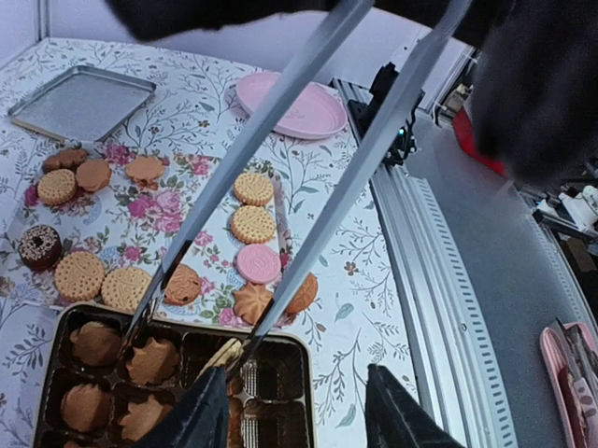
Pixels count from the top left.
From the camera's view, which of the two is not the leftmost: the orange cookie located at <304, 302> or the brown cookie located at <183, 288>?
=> The orange cookie.
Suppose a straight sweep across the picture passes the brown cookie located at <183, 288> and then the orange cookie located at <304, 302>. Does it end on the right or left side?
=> Right.
